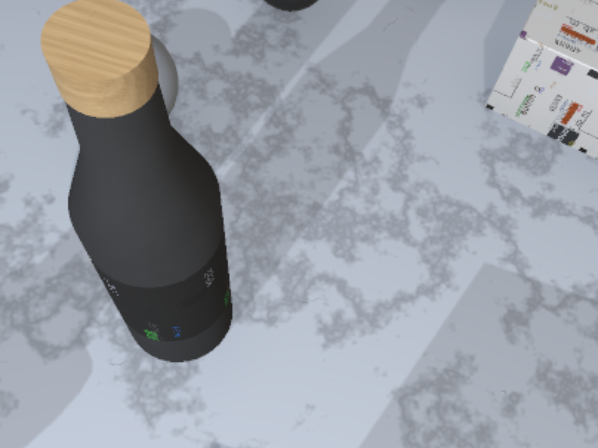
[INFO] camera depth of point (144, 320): 13.2 inches.
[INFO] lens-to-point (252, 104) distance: 19.0 inches.
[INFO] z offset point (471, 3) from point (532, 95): 2.9 inches.
